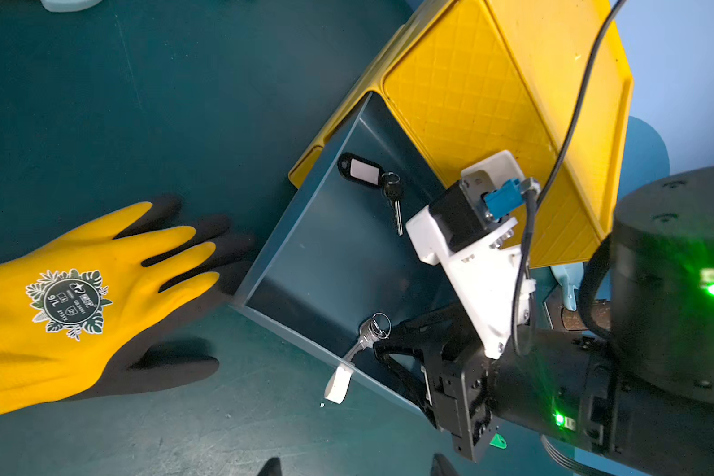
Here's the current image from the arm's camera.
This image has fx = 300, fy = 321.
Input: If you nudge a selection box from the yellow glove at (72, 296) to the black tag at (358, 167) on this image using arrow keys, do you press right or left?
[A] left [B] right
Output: B
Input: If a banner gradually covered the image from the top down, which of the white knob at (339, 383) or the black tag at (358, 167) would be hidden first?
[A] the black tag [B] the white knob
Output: A
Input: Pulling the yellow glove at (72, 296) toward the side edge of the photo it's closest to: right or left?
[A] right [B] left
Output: B
